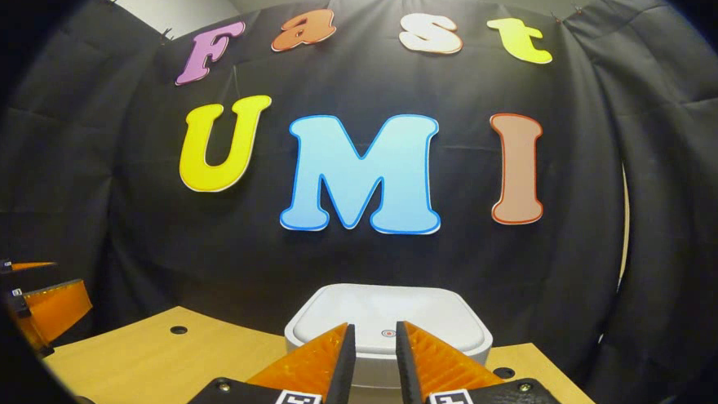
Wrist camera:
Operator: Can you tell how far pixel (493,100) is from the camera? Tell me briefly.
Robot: Roughly 54.3 centimeters from the viewpoint.
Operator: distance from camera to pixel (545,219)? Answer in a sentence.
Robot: Pixel (545,219) sits about 52.6 centimeters away.
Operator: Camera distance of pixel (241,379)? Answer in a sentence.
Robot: Its depth is about 35.6 centimeters.
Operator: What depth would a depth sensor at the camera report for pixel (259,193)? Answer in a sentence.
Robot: It's 60.5 centimeters away.
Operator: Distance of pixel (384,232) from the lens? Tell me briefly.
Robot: Depth: 54.1 centimeters.
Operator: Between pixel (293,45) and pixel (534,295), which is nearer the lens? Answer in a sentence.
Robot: Pixel (534,295) is closer.
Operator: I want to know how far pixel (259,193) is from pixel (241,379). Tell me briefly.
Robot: Roughly 48.0 centimeters in a straight line.
